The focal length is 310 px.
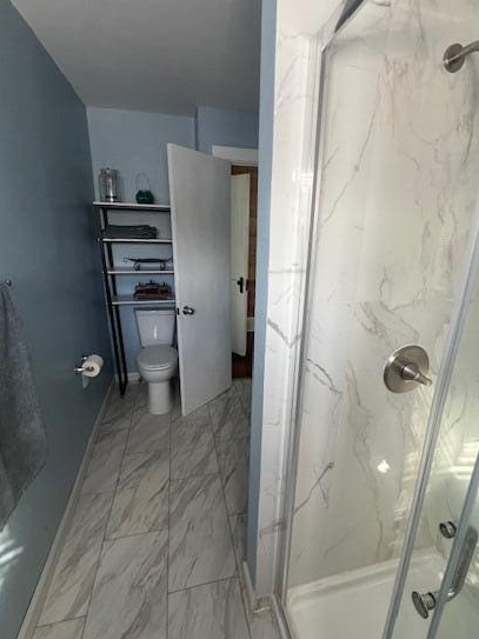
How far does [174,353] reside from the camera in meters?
2.56

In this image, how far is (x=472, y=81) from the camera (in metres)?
0.82

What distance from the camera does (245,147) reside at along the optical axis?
2.54m

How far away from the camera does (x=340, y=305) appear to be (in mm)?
944

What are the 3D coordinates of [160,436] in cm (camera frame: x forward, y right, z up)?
(223, -56, -84)

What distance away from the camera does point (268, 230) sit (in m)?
0.85

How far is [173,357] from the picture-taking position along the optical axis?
8.17ft

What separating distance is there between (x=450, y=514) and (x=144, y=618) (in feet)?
4.07

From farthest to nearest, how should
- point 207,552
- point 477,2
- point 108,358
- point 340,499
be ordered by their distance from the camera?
point 108,358, point 207,552, point 340,499, point 477,2

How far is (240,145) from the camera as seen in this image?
8.28ft

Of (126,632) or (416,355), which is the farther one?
(126,632)

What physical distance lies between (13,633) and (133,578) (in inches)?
16.1

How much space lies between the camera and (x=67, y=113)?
6.51 ft

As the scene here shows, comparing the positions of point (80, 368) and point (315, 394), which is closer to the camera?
point (315, 394)

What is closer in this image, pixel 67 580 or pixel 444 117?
pixel 444 117

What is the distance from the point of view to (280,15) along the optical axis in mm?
726

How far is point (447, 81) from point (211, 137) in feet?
6.41

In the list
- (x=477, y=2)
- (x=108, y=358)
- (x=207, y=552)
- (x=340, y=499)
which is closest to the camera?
(x=477, y=2)

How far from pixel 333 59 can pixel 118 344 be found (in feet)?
8.26

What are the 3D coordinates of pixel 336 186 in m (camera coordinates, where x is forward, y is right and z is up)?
(0.85, 0.27, 0.38)

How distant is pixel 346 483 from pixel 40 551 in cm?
129

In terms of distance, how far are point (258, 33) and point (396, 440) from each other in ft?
6.27

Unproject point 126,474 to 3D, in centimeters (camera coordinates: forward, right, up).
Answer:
(190, -68, -95)
